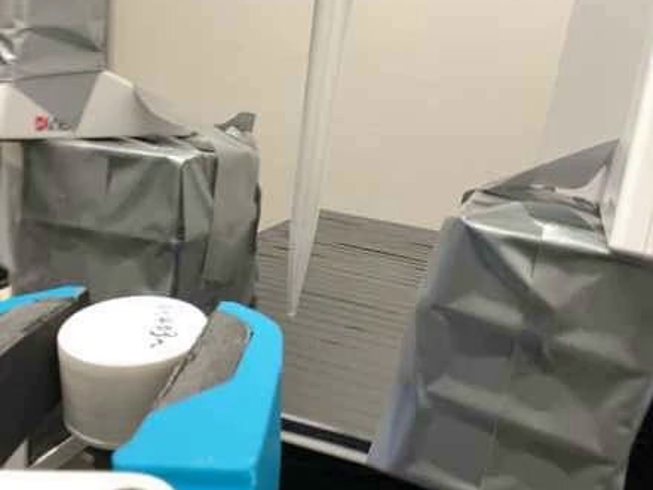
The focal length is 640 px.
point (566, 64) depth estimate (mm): 482
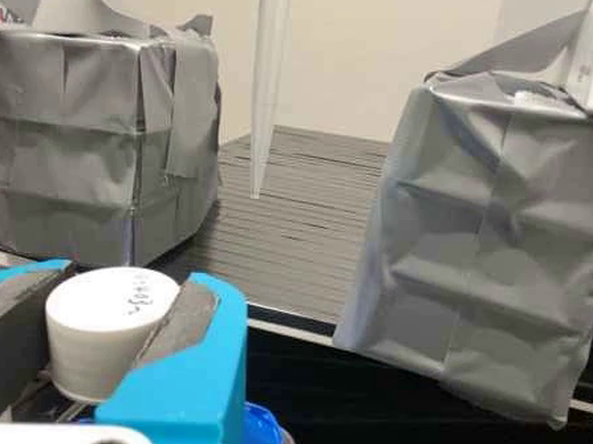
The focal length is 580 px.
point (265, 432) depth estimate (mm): 223
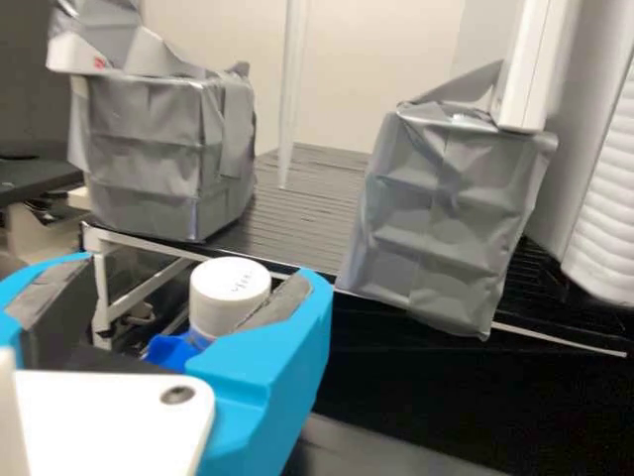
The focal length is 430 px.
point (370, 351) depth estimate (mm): 490
